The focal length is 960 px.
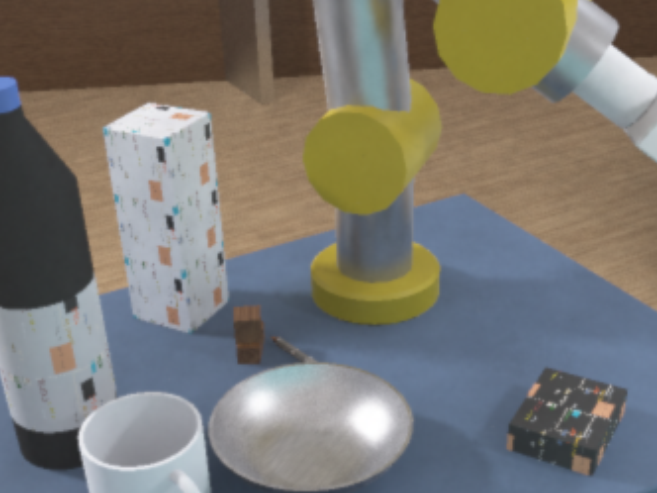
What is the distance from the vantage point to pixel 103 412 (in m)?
0.716

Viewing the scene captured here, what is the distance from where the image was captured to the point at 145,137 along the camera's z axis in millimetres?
855

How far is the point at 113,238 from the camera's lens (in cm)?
285.5

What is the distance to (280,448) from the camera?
77.7cm

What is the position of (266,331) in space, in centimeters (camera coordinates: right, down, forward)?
(-6.3, 8.5, 94.1)

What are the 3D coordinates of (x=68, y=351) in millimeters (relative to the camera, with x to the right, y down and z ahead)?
(-200, 81, 720)

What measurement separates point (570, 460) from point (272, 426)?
0.242 metres

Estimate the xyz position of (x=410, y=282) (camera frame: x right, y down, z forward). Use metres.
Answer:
(0.080, 0.036, 0.948)

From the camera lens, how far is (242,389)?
2.608 feet

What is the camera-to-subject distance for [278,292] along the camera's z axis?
1.008 meters

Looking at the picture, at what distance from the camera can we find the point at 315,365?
0.817m

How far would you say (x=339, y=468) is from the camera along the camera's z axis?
2.473ft

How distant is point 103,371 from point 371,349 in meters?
0.267

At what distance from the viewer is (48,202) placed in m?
0.668
